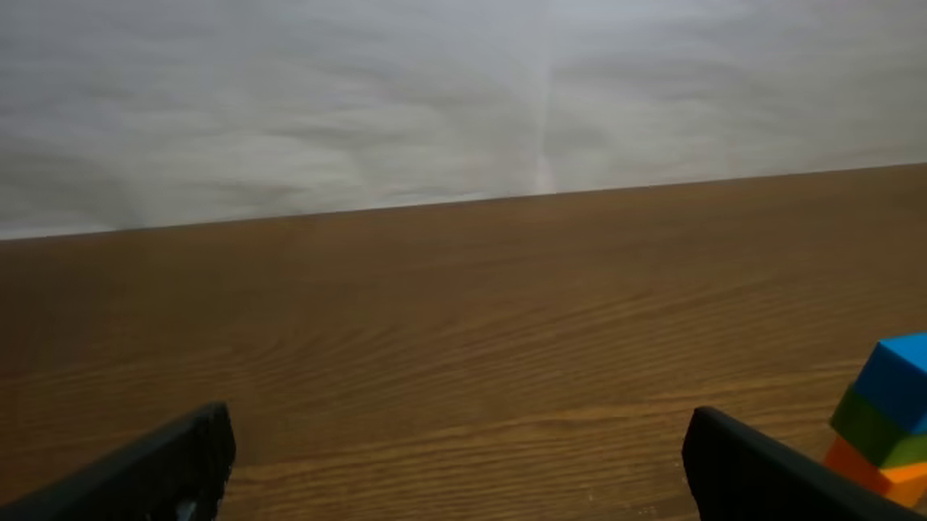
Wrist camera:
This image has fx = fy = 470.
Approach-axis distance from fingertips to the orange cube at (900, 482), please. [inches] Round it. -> 3
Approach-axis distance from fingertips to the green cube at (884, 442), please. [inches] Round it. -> 3
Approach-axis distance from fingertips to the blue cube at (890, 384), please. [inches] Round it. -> 4
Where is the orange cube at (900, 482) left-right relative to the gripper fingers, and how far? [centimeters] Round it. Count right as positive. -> +20
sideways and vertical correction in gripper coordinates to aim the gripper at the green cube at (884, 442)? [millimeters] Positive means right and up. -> (+191, -91)
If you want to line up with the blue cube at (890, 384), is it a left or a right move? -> right
